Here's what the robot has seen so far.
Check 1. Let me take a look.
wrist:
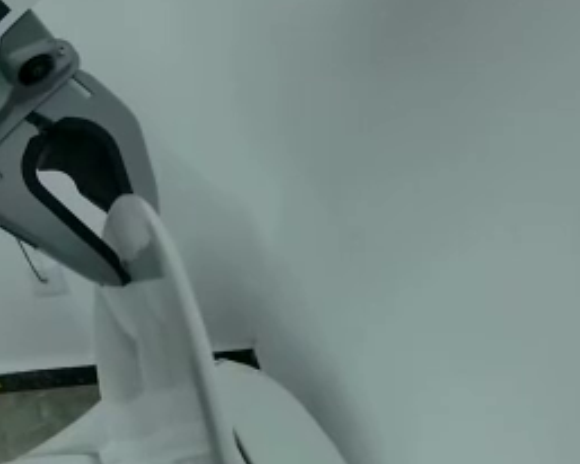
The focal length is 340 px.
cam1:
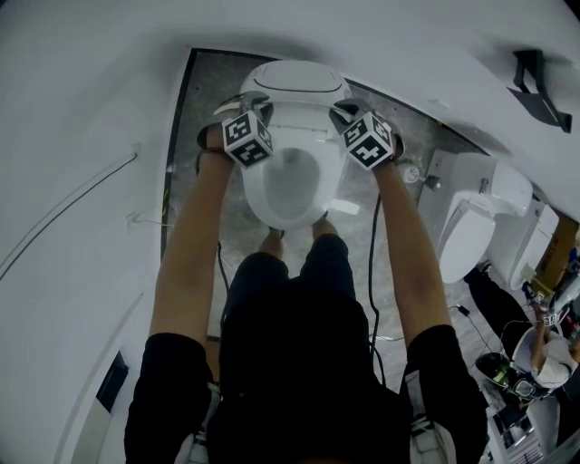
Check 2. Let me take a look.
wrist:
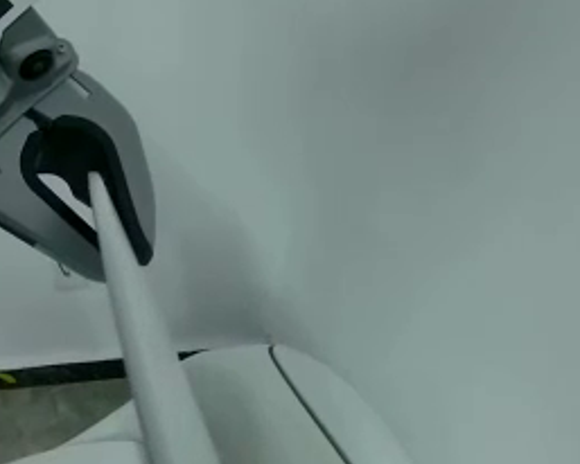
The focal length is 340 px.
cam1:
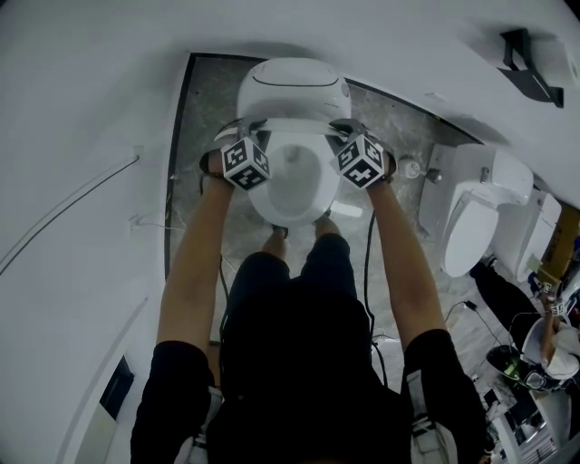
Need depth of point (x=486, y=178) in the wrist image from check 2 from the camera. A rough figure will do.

The camera is 44 cm from point (x=486, y=178) in the wrist image from check 2.

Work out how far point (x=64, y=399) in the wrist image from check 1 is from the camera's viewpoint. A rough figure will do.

Looks like 82 cm.

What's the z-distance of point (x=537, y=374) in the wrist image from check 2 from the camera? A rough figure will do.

I'd estimate 34 cm.

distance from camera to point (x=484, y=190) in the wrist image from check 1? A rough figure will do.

37 cm from the camera.

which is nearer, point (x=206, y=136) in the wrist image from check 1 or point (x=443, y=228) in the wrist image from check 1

Should be point (x=443, y=228) in the wrist image from check 1.

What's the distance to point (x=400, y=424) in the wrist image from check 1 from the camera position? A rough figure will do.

44 cm.

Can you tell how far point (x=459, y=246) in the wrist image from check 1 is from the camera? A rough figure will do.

About 39 cm.

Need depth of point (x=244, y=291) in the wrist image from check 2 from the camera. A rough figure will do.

Looks like 100 cm.

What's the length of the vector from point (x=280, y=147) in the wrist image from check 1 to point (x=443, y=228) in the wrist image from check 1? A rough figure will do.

That's roughly 50 cm.

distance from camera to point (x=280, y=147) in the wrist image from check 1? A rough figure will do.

The camera is 83 cm from point (x=280, y=147) in the wrist image from check 1.

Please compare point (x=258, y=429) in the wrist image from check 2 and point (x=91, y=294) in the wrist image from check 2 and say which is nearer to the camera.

That would be point (x=258, y=429) in the wrist image from check 2.

